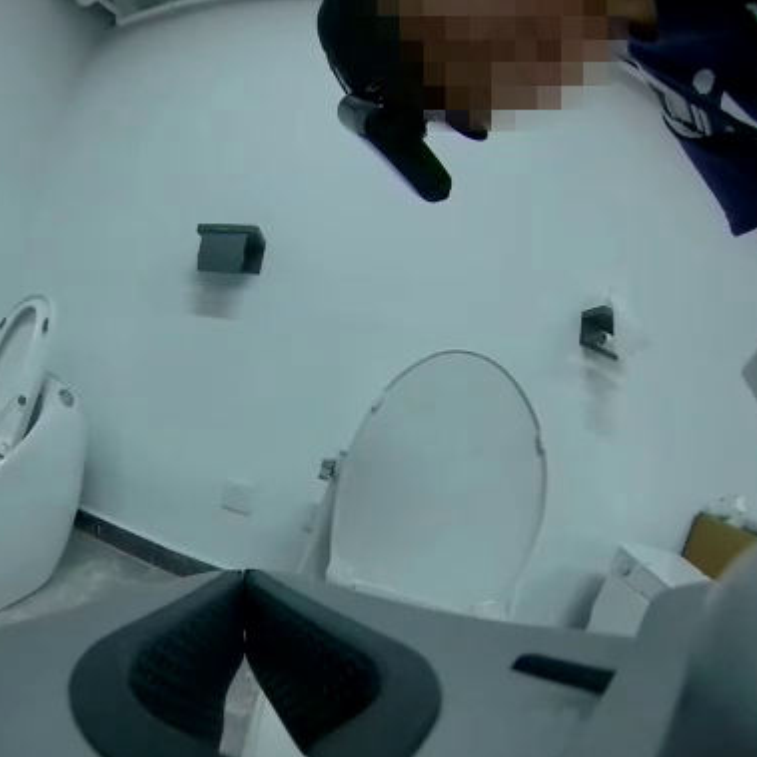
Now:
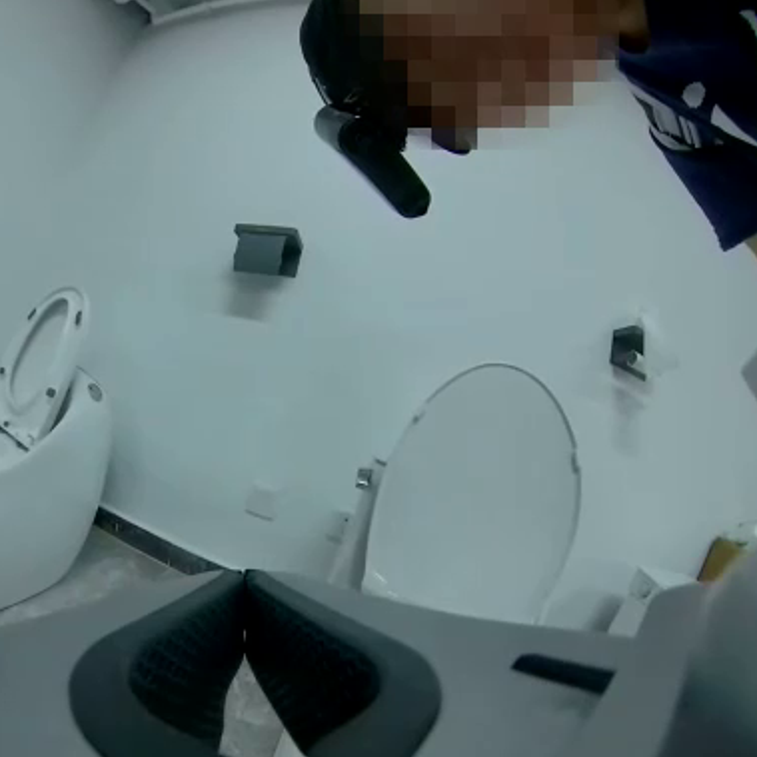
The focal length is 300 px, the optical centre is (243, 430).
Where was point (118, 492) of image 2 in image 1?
[97, 494]
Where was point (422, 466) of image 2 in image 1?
[382, 454]
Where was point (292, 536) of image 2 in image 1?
[269, 529]
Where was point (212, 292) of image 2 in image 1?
[178, 293]
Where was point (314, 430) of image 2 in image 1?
[284, 424]
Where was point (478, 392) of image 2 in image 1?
[436, 379]
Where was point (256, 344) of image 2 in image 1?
[224, 342]
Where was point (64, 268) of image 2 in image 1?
[31, 276]
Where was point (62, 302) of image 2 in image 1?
[30, 310]
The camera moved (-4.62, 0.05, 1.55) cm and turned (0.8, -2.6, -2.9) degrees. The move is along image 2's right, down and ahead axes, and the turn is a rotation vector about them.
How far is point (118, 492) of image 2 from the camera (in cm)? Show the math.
Same point in image 1: (97, 494)
Lens distortion: too large to triangulate
Estimated depth ≈ 114.4 cm
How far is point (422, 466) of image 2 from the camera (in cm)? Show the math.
Same point in image 1: (382, 454)
Lens distortion: too large to triangulate
Estimated depth ≈ 48.5 cm
